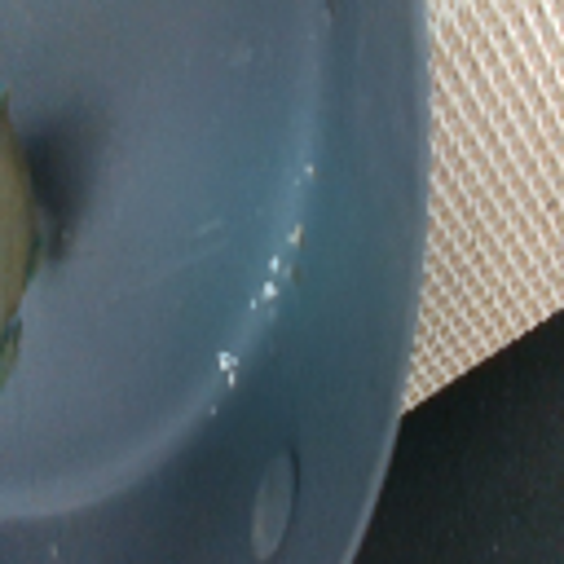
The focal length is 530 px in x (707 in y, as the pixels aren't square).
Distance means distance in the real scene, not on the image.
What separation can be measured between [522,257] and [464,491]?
0.124 ft

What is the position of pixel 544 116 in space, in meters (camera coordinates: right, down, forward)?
(0.036, -0.018, 0.075)

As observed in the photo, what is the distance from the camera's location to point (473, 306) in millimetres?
86

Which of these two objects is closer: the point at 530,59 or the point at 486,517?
the point at 530,59

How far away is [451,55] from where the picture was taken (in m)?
0.073

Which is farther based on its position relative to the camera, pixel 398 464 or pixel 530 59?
pixel 398 464

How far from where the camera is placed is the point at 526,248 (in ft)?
0.266

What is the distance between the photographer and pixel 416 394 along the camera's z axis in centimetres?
9.3

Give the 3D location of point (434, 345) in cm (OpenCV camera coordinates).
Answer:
(2.5, 0.7, 9.0)

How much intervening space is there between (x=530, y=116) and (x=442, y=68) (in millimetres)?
13

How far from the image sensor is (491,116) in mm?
74

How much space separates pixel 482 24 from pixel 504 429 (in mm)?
53

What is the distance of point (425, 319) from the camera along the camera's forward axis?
8.8 centimetres

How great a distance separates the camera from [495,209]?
78 mm

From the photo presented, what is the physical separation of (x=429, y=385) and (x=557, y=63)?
42mm

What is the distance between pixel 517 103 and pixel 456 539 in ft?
0.211

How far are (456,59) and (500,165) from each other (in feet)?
0.042

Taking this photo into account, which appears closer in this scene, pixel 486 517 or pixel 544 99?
pixel 544 99

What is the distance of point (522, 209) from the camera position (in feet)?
0.256

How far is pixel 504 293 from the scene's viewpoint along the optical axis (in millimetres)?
85

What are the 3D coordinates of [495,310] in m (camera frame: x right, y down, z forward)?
(0.034, 0.003, 0.087)
